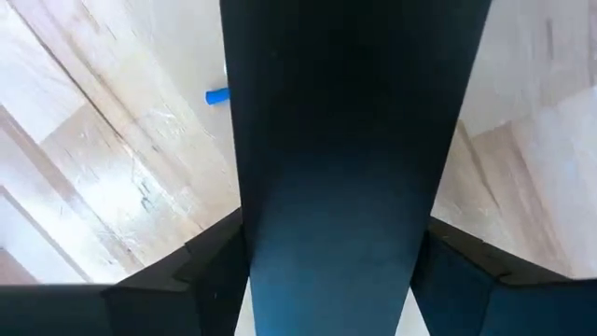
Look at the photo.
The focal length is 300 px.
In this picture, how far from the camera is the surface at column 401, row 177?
In this image, the depth of the surface at column 401, row 177 is roughly 2.6 in.
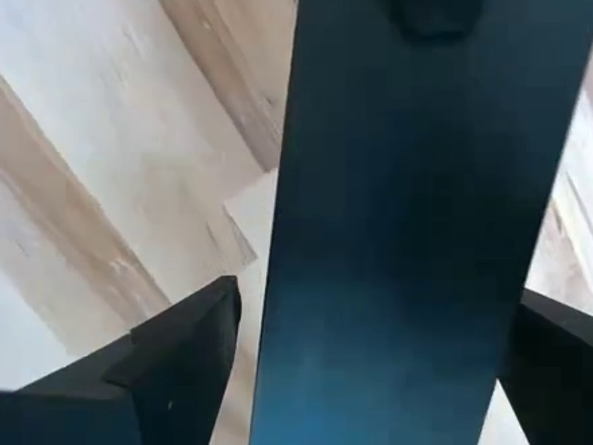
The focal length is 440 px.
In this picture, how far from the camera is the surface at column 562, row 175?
In this image, the depth of the surface at column 562, row 175 is roughly 10.8 in.
